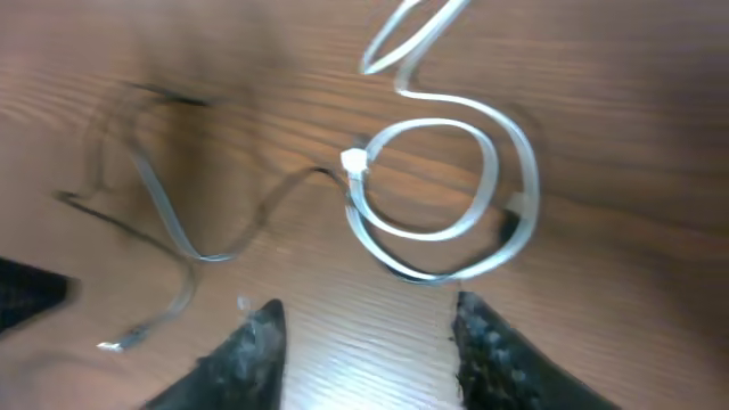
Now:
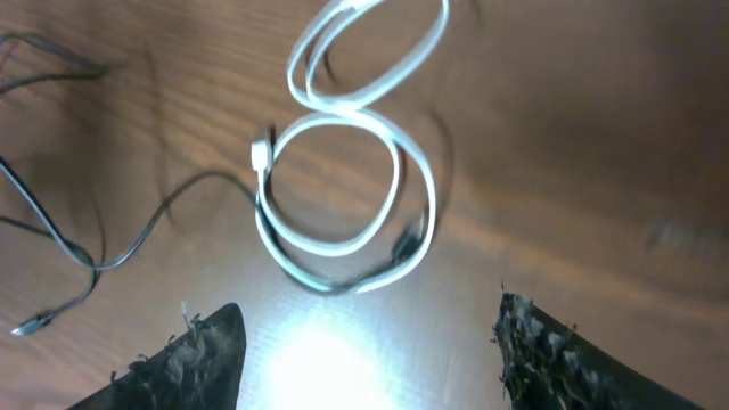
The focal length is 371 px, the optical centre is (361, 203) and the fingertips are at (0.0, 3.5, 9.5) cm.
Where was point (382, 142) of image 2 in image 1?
[471, 136]
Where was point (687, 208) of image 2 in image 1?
out of view
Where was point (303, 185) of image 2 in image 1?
[397, 182]
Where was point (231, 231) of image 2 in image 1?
[327, 232]
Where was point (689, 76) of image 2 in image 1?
out of view
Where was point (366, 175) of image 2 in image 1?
[460, 166]
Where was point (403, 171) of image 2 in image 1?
[496, 158]
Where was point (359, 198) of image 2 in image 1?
[454, 188]
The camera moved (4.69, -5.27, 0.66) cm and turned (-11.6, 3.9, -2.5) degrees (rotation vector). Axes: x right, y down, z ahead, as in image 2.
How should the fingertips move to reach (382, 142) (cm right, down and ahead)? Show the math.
In image 1: (471, 136)
Lens distortion: small
Corrected for the turn = (471, 136) rotated by (11.6, -3.9, 2.5) degrees = (454, 61)
Disparity in y = 61 - 142 = -81 px
Pixels from centre = 61 - 203 = -142 px
Depth = (focal length * move down - pixels from centre * move ahead) / disparity = (371 * (-5.27) - (-142) * 0.66) / (-81) = (-1955.17 - (-93.72)) / (-81) = -1861.45 / (-81) = 23.0 cm
Right of the camera = (x - centre x) * depth / focal length = (382 - 361) * 23.0 / 371 = 1.3 cm
Down from the camera = (y - centre y) * depth / focal length = (142 - 203) * 23.0 / 371 = -3.8 cm
Offset = (right, down, depth) - fingertips = (1.3, -3.8, 23.0) - (0.0, 3.5, 9.5) = (1.3, -7.3, 13.5) cm
Would the fingertips close on that exact spot? no
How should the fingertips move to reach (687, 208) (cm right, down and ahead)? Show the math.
In image 1: out of view, so can't triangulate
Estimated depth ≈ 18.9 cm
Right of the camera ≈ 16.9 cm
Down from the camera ≈ 0.3 cm
Offset = (right, down, depth) - fingertips = (16.9, 0.3, 18.9) - (0.0, 3.5, 9.5) = (16.9, -3.2, 9.4) cm
Would the fingertips close on that exact spot? no
